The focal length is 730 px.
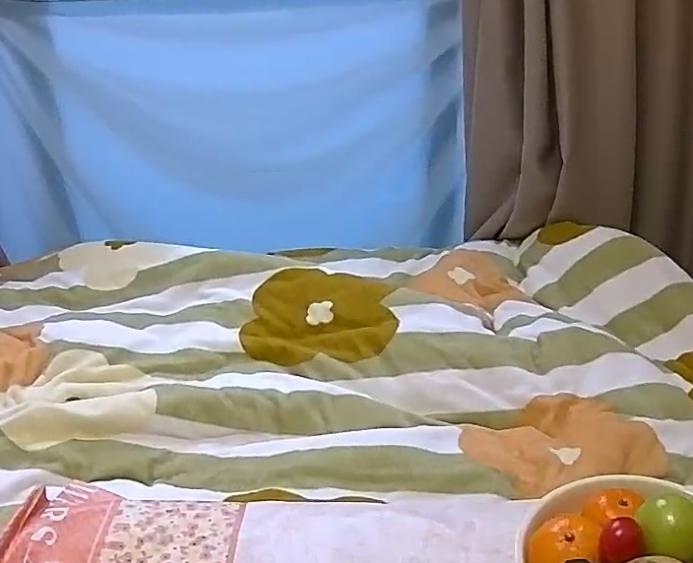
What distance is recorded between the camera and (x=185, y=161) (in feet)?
5.527

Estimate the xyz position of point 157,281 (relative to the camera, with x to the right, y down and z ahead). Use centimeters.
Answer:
(-35.7, -0.6, 136.9)

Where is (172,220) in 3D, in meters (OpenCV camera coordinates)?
(-0.411, -0.151, 1.723)

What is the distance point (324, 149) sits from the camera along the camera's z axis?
5.584 ft

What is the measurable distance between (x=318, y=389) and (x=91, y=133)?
37.95 inches

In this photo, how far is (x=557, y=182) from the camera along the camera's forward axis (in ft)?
4.760

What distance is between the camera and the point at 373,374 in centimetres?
108.3

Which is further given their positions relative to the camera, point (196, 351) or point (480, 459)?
point (196, 351)

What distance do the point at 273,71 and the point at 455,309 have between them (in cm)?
76.8

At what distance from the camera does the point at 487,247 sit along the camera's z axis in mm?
1546

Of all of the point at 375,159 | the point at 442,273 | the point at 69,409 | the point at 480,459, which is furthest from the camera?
the point at 375,159

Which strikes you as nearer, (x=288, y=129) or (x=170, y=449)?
(x=170, y=449)

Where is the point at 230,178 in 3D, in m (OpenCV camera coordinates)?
(-0.267, -0.245, 1.702)

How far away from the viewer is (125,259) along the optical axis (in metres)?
1.440

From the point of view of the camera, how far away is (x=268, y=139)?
1.681m

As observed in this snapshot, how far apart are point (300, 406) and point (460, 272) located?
1.698 feet

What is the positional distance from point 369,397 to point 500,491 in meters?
0.256

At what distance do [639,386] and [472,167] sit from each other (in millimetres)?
691

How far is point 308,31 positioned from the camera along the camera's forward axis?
160.5 cm

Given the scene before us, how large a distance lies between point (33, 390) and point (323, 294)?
50.0cm

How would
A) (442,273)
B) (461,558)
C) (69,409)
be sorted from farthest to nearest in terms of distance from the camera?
(442,273) > (69,409) > (461,558)

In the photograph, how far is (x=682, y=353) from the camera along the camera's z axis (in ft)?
3.799
